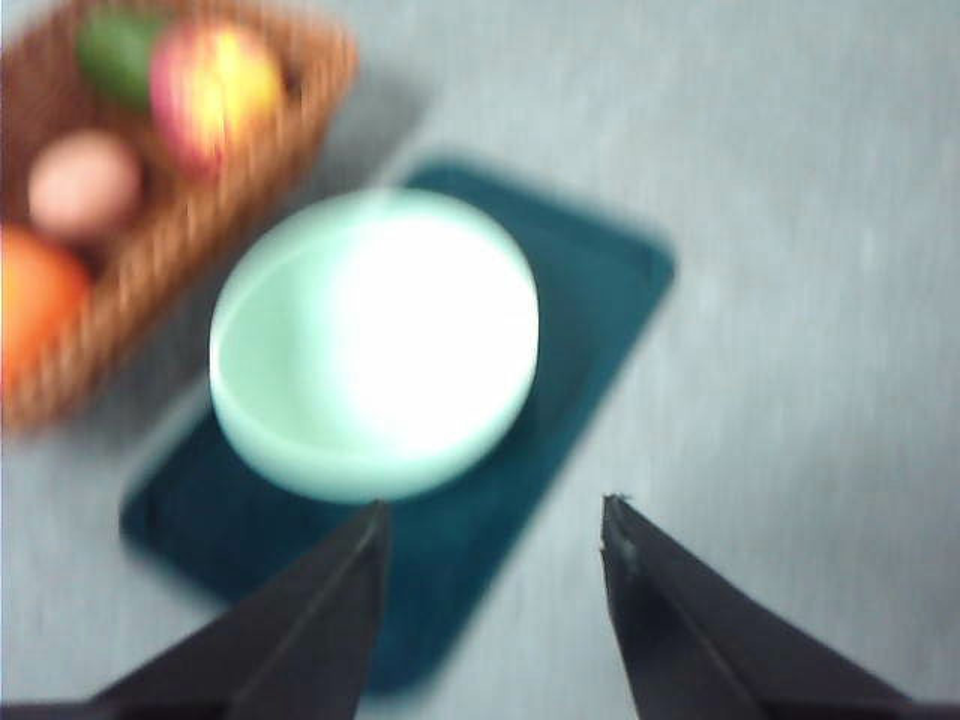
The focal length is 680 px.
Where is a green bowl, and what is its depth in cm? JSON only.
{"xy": [375, 333], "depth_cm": 31.9}
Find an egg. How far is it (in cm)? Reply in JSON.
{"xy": [84, 188], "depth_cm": 34.8}
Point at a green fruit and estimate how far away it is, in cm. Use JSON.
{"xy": [114, 41], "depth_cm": 36.4}
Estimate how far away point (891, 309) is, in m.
0.34
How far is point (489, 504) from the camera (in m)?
0.30
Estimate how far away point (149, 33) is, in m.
0.36
